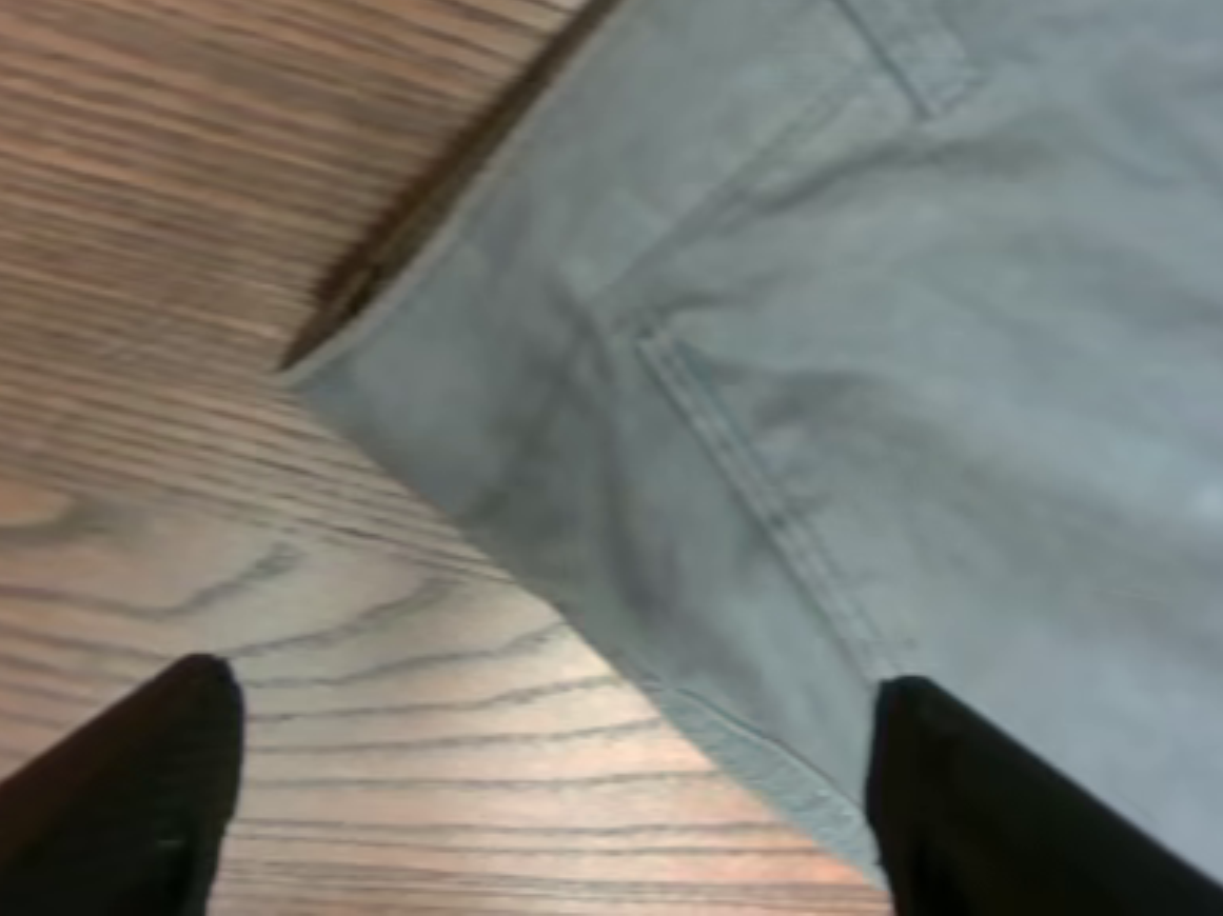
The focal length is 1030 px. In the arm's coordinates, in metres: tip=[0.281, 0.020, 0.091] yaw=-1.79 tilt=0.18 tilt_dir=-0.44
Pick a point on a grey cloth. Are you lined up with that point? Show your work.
Grey cloth: pixel (962, 342)
Spot straight below the gripper: (534, 380)
Offset right in the image ≈ 0.081 m
Offset up in the image ≈ 0.008 m
Image right, in the arm's axes = (cos(yaw), sin(yaw)) = (cos(-1.79), sin(-1.79)) = (-0.217, -0.976)
Image up, in the arm's axes = (-sin(yaw), cos(yaw)) = (0.976, -0.217)
Move = offset right · image right + offset up · image up = 0.081 · (-0.217, -0.976) + 0.008 · (0.976, -0.217) = (-0.010, -0.081) m
Target = tip + move = (0.281, 0.020) + (-0.010, -0.081) = (0.271, -0.061) m
Distance to move = √((-0.010)² + (-0.081)²) = 0.082 m
Lined up (within 0.02 m)? 0.082 ≥ 0.02, so no
